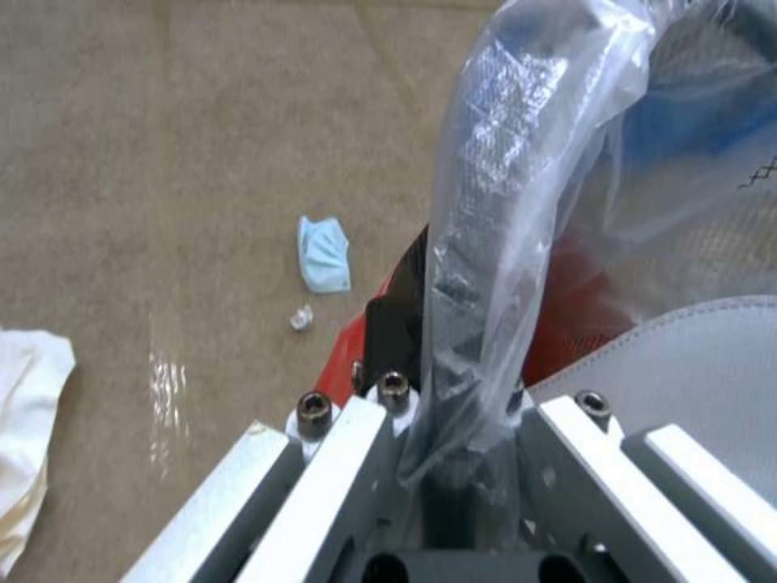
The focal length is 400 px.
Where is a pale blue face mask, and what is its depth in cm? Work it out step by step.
Pixel: (322, 244)
Edge pixels: (298, 255), (346, 253)
Size in pixels = sqrt((346 - 298)^2 + (255 - 253)^2) = 48 px
Real size ≈ 8.1 cm
Depth = focal length * real size / size in pixels = 400 * 8.1 / 48 = 67.5 cm
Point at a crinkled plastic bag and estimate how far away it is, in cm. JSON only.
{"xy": [608, 207], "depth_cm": 17.0}
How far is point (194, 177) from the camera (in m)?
0.715
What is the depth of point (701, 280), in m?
0.175
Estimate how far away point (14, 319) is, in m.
0.523
